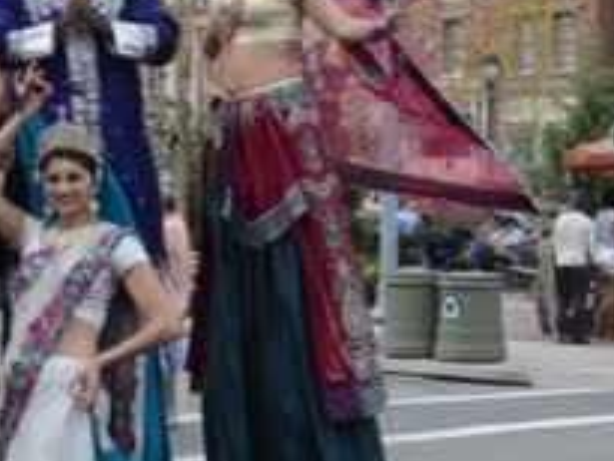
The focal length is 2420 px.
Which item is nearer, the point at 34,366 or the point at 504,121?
the point at 34,366

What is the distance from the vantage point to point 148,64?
728 centimetres

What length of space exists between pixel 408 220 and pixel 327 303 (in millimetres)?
28113

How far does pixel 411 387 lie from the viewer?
64.5 feet

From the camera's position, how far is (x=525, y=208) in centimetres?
753

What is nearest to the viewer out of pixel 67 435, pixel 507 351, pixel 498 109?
pixel 67 435

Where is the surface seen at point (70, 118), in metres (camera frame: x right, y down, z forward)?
(-0.70, -0.33, 7.17)

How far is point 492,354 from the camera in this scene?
2188cm

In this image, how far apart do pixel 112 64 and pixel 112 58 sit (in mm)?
21

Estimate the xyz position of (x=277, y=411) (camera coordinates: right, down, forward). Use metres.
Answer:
(-0.09, 0.52, 7.01)

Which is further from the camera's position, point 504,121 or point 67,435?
point 504,121

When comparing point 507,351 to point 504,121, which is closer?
point 507,351

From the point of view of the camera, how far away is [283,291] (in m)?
7.01

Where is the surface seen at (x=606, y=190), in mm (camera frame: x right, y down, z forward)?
(3860, -522, 31421)

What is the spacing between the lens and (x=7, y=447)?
6511 mm

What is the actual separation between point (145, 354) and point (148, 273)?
0.28 metres

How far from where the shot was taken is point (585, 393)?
19233 millimetres

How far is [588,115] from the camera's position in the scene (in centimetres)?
4472

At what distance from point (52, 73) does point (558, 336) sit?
62.5 feet

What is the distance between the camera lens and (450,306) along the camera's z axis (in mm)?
22042

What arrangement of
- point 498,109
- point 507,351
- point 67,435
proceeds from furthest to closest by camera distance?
point 498,109 > point 507,351 > point 67,435

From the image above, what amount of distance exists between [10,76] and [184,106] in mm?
21370

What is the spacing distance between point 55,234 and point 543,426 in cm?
919
